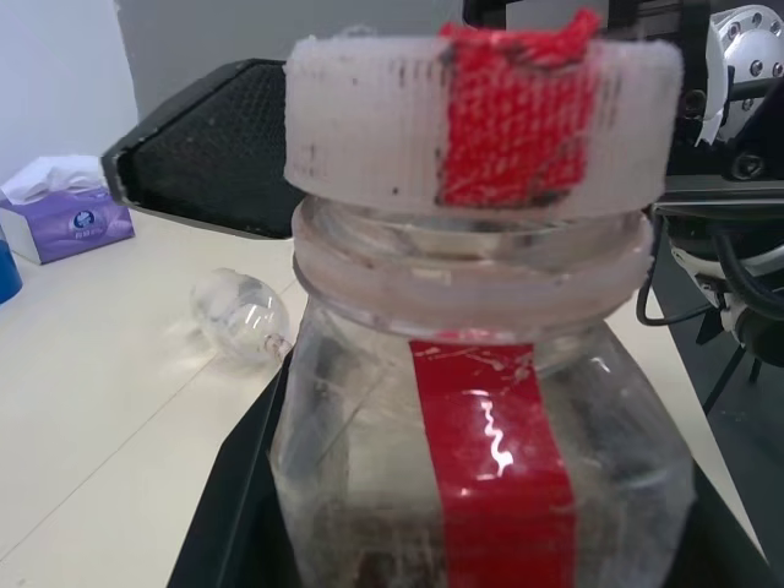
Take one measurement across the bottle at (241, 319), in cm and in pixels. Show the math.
True size ≈ 6.2 cm
Edges: (220, 348), (267, 285)
Size in pixels = √((267 - 220)² + (348 - 285)²) = 79 px
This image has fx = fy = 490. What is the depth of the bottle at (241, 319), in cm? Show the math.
Depth = focal length · true size / size in pixels = 490 · 6.2 / 79 = 38.5 cm
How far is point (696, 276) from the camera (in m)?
0.243
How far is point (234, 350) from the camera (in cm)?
37.7
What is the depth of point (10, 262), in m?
0.502
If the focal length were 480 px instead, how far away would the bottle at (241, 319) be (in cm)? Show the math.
Depth = focal length · true size / size in pixels = 480 · 6.2 / 79 = 37.7 cm
